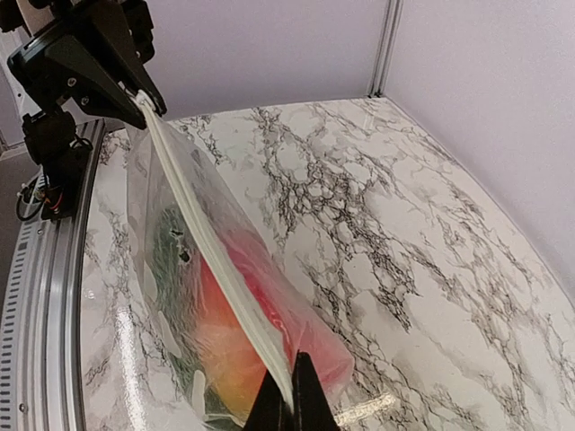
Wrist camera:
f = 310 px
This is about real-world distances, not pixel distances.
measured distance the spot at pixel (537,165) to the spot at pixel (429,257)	11 inches
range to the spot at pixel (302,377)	3 inches
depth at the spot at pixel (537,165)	16 inches
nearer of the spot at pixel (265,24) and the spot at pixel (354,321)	the spot at pixel (354,321)
